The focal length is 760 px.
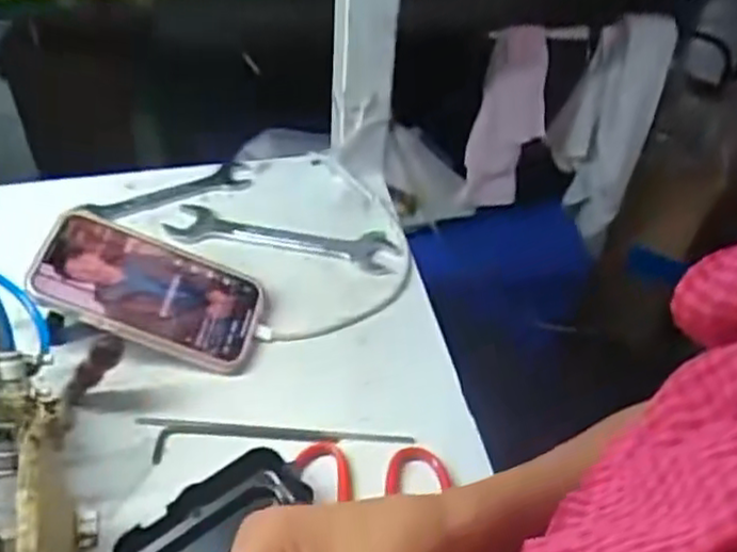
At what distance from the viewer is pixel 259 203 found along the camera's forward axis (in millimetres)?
625

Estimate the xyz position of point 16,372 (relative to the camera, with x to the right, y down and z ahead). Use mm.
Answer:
(-183, 50, 389)

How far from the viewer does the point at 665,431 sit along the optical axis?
0.306 meters

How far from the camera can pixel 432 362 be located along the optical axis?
52.4 cm

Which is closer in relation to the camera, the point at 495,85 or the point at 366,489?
the point at 366,489

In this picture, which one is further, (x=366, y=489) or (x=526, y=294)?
(x=526, y=294)

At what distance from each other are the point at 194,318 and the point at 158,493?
12.0cm

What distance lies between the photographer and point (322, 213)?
627 millimetres

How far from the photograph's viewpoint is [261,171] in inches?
25.81

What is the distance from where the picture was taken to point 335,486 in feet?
1.525

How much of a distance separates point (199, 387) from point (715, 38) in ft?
4.231

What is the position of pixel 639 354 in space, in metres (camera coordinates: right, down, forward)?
(0.452, 0.131, 1.287)

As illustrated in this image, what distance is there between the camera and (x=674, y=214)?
1.190 meters

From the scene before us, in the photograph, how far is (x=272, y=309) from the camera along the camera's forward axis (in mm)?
549

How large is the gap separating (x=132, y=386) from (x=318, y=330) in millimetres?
132

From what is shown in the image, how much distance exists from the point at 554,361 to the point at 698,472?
0.995 meters

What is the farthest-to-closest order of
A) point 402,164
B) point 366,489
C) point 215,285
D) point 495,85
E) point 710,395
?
point 402,164 → point 495,85 → point 215,285 → point 366,489 → point 710,395

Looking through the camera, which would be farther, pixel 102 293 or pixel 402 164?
pixel 402 164

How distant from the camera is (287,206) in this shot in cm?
62.2

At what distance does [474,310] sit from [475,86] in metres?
0.353

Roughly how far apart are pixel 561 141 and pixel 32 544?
35.49 inches

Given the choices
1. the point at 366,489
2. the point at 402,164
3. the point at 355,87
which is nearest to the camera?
the point at 366,489

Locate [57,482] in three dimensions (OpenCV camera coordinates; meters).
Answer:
(-0.187, 0.124, 0.452)
